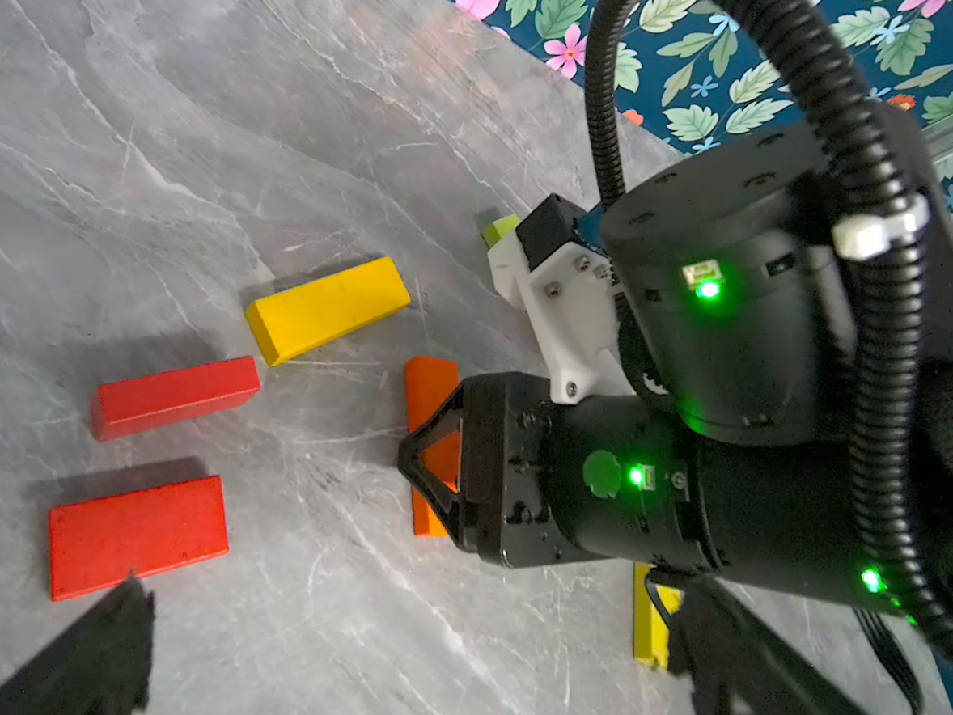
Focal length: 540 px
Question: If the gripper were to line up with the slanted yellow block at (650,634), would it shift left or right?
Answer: right

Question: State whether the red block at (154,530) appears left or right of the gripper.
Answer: left

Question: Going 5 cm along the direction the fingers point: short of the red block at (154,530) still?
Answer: Yes.

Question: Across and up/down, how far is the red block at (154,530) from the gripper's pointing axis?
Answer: 10.5 cm to the left; 8.0 cm down.

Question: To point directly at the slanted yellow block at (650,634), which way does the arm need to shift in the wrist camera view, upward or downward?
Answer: down

